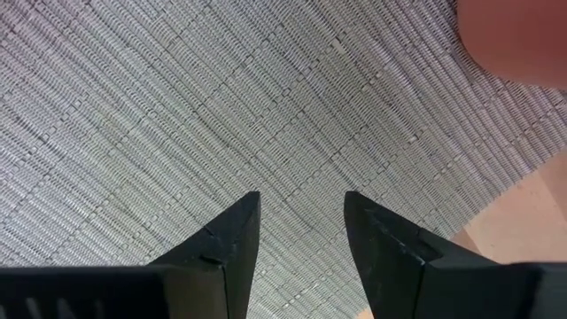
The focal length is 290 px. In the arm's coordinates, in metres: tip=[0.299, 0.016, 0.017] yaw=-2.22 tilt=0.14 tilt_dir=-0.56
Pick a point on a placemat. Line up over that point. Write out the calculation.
Placemat: pixel (178, 106)
Spot straight below the gripper: (307, 188)
Offset right in the picture ≈ -0.055 m
Offset up in the picture ≈ 0.036 m
Picture right, in the arm's axes = (cos(yaw), sin(yaw)) = (cos(-2.22), sin(-2.22)) = (-0.605, -0.797)
Picture up, in the arm's axes = (-sin(yaw), cos(yaw)) = (0.797, -0.605)
Move = offset right · picture right + offset up · picture up = -0.055 · (-0.605, -0.797) + 0.036 · (0.797, -0.605) = (0.062, 0.022) m
New position = tip + move = (0.299, 0.016) + (0.062, 0.022) = (0.361, 0.038) m
Length of the move = √(0.062² + 0.022²) = 0.066 m
Lined up before moving (within 0.02 m)? 0.066 ≥ 0.02, so no
